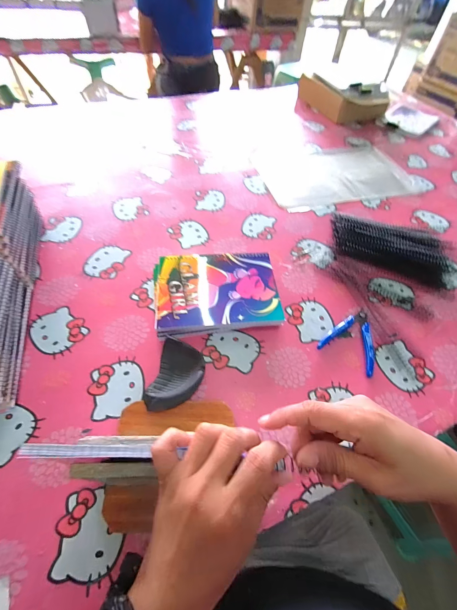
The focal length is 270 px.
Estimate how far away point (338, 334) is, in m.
0.439
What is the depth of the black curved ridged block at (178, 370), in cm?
38.4
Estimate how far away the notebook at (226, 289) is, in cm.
45.8
